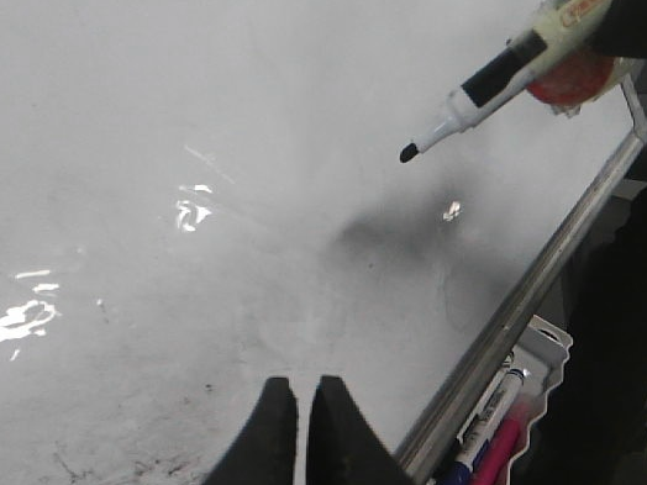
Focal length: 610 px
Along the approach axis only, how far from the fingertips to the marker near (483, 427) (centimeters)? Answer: Around 30 centimeters to go.
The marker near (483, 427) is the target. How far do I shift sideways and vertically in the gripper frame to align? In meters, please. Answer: Go 0.14 meters to the right and 0.23 meters down.
